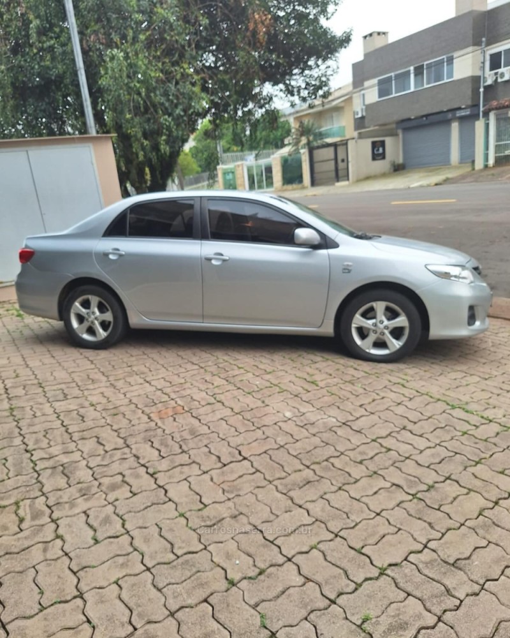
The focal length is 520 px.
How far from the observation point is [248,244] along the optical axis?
191 inches

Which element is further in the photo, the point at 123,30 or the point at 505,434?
the point at 123,30

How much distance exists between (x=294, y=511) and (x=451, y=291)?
2.65 m

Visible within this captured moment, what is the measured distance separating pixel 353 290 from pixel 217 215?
4.85 feet

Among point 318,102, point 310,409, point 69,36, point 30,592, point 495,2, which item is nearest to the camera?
point 30,592

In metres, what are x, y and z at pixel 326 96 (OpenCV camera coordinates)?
(1.88, -5.82, 13.60)

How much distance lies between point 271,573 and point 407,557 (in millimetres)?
622

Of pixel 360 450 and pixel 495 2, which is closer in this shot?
pixel 360 450

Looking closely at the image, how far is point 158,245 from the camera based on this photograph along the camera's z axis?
5027 millimetres

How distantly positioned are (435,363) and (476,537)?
2388 millimetres

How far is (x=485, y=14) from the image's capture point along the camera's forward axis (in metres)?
30.3

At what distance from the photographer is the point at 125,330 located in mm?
5301

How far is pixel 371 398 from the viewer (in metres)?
3.94

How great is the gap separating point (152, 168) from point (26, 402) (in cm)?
820

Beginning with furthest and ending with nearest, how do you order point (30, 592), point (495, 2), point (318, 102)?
point (318, 102), point (495, 2), point (30, 592)

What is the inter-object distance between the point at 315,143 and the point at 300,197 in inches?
481

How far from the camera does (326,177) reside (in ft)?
135

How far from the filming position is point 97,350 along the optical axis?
5.29m

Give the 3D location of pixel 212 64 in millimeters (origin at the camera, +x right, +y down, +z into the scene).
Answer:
(-900, -5394, 11016)

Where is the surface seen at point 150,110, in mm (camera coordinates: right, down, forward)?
(-1923, -3817, 9516)

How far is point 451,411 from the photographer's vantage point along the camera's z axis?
3.70 m

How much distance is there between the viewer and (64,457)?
3211 mm

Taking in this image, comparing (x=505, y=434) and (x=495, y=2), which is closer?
(x=505, y=434)
